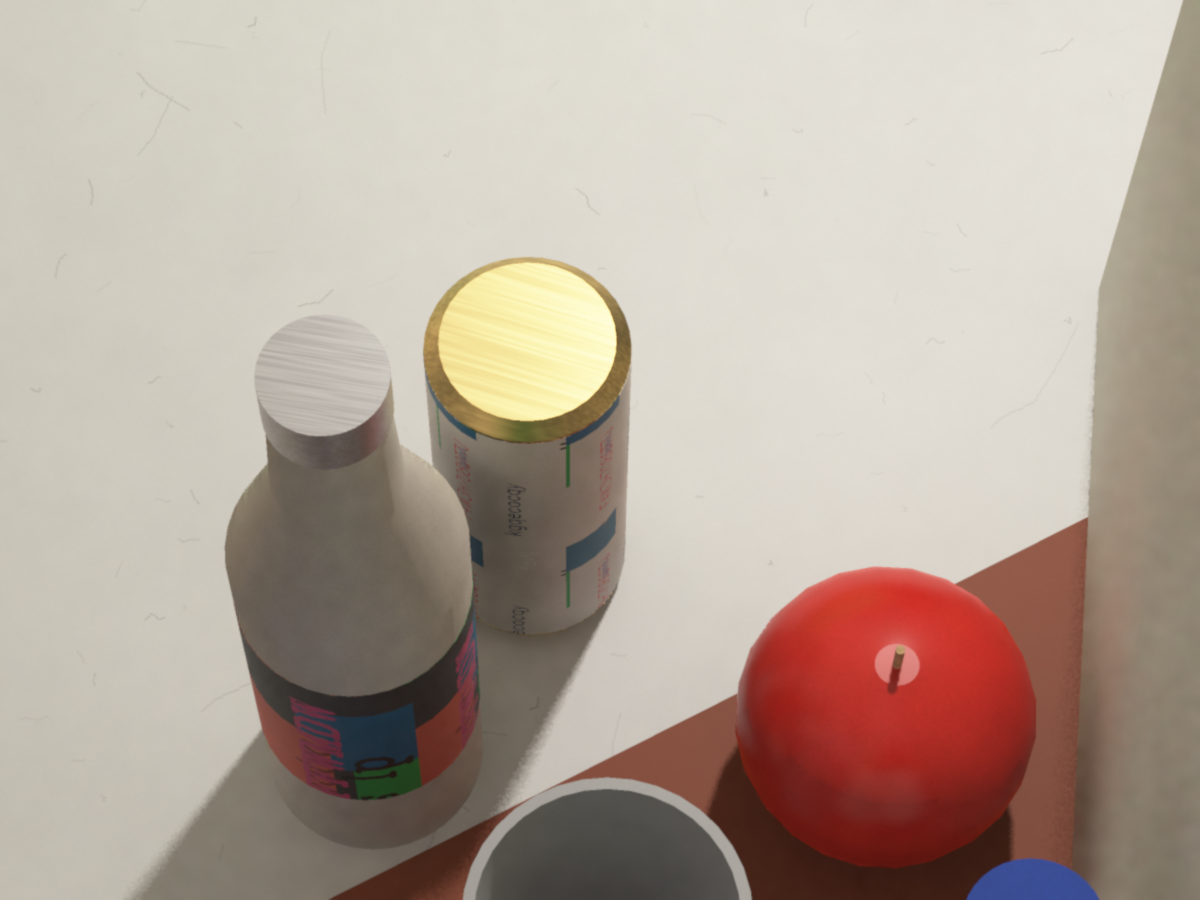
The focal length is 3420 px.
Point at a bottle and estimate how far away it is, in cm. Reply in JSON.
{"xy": [354, 598], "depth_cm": 80.9}
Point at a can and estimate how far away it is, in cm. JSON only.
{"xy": [533, 436], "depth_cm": 85.8}
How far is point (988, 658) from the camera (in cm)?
90.0
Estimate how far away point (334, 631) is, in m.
0.82
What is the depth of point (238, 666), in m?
0.97
